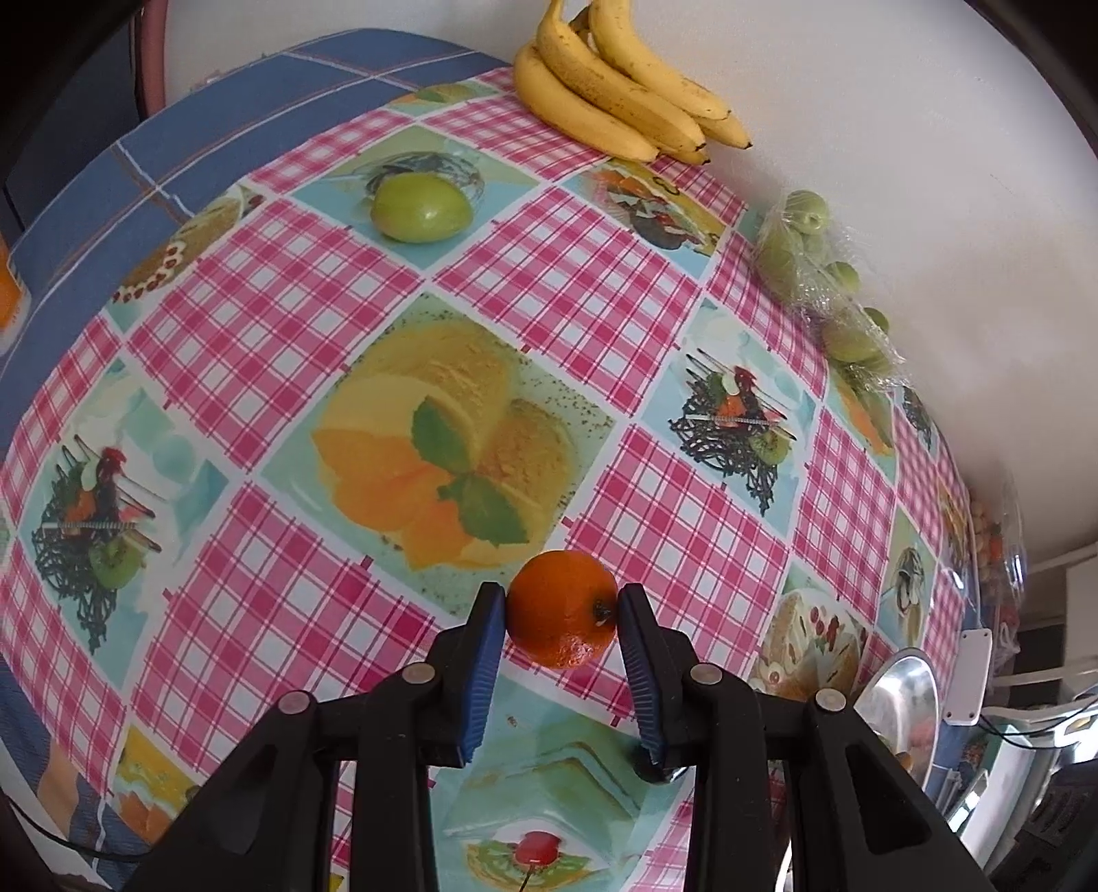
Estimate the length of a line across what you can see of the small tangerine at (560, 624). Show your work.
Real span: about 3.6 cm
Edge pixels: (557, 670), (565, 549)
Apparent span = sqrt((565 - 557)^2 + (670 - 549)^2) = 121 px
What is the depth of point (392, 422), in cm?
16.0
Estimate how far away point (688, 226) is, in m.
0.266
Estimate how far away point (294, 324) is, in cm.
15.3
